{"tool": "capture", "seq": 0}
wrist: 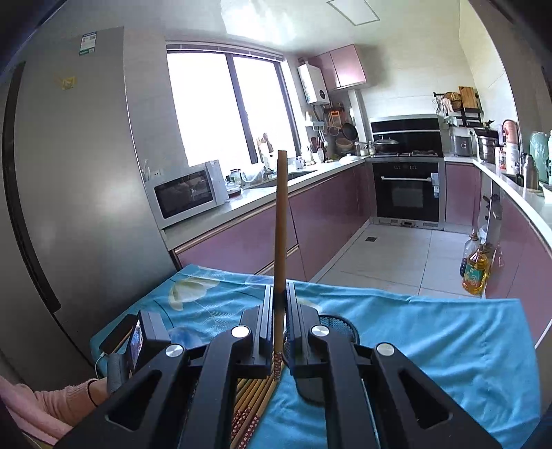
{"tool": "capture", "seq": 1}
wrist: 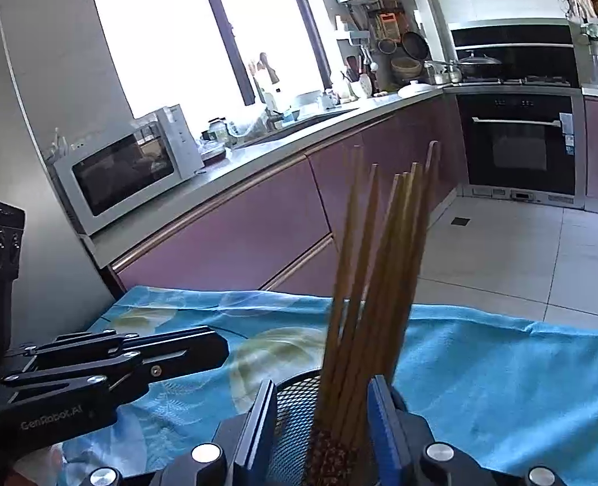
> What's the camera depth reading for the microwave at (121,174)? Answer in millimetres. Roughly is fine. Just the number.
903
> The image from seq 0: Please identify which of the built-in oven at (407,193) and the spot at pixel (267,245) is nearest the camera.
spot at pixel (267,245)
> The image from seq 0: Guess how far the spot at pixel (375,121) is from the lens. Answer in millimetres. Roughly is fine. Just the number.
2128
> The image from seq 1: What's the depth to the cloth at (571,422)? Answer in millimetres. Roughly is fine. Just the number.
166
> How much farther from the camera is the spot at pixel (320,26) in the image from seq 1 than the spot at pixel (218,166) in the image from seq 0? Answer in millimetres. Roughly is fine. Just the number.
955
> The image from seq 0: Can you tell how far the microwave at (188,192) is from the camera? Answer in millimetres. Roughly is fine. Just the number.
977
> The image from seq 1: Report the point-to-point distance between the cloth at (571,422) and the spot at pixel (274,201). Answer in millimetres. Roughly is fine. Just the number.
987
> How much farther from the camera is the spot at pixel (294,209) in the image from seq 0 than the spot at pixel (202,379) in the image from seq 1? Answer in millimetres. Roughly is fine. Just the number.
959
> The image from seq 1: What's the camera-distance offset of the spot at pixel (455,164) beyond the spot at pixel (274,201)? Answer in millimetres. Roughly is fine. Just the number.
1076
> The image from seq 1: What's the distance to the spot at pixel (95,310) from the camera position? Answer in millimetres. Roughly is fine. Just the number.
610
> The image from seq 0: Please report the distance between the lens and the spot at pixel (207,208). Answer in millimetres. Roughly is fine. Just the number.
1055
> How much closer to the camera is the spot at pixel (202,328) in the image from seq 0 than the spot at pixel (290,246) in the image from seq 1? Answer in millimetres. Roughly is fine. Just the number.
746
